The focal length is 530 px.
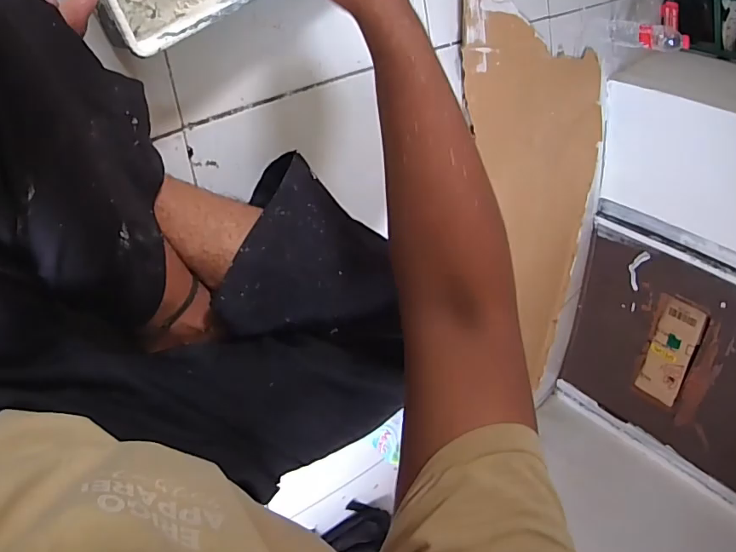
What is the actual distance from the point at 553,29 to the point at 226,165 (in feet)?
2.514

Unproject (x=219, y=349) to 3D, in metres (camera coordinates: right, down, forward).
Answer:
(-0.145, 0.075, 0.509)

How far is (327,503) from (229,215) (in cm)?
81.9

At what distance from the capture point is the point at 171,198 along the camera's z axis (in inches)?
18.01

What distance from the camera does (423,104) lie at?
39.3 cm

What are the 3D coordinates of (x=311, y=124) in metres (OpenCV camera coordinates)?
(-0.064, -0.181, 0.615)

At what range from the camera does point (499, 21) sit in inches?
31.52

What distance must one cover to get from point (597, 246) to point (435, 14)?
976 mm

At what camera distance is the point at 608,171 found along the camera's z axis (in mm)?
1335

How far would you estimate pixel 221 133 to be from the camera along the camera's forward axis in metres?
0.537

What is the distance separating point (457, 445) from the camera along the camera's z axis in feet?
1.028

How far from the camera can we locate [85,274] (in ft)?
1.094

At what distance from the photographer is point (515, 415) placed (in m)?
0.360

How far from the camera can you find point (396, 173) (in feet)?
1.383

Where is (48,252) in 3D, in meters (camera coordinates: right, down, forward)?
(-0.203, -0.011, 0.293)

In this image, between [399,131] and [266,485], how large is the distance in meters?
0.380

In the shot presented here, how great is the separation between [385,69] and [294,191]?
17.7 cm
